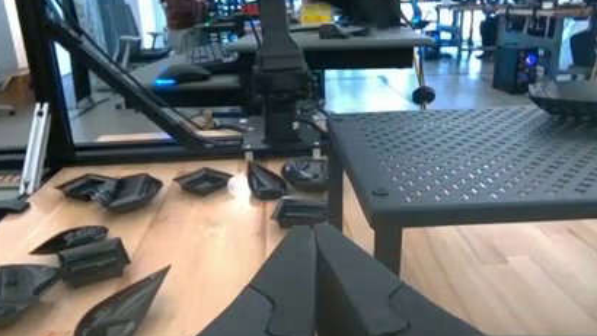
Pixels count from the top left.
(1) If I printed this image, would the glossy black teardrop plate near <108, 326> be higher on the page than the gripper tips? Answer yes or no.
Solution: No.
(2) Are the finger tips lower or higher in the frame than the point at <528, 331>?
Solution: In the frame, the finger tips appear higher than the point at <528, 331>.
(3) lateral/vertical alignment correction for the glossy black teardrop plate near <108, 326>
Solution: 0.135 m to the left and 0.190 m down should do it.
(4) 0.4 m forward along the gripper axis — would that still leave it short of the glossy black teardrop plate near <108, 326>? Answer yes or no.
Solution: No
